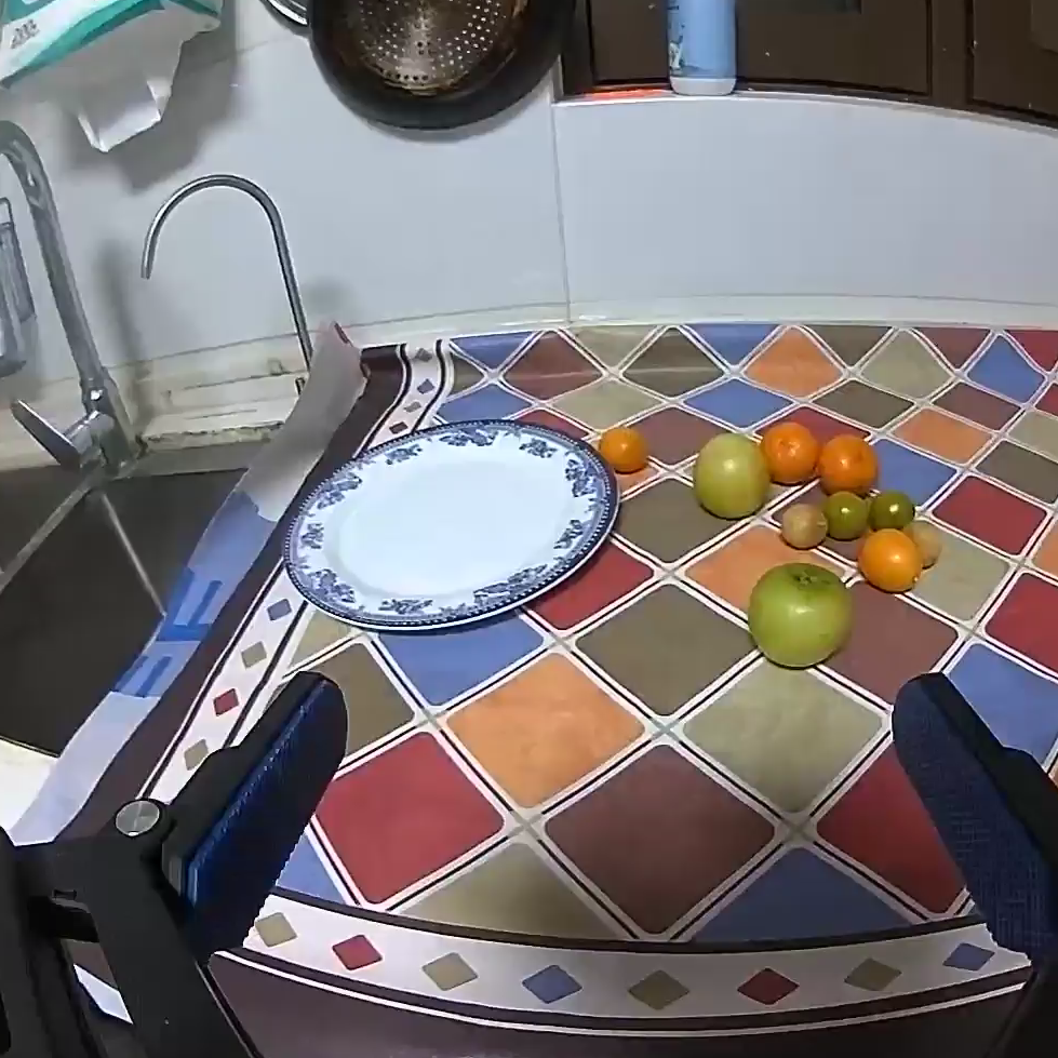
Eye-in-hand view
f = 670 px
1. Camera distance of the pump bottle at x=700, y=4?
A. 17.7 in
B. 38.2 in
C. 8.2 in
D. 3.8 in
A.
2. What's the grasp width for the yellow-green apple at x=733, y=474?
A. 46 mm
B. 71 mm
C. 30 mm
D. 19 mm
A.
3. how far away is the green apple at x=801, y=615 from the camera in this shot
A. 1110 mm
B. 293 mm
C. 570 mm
B.
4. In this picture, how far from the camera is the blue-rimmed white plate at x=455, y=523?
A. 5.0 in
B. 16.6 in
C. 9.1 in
B.
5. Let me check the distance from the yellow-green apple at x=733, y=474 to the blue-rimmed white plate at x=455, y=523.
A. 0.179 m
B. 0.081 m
A.
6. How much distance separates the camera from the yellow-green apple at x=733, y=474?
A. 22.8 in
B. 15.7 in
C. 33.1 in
B.
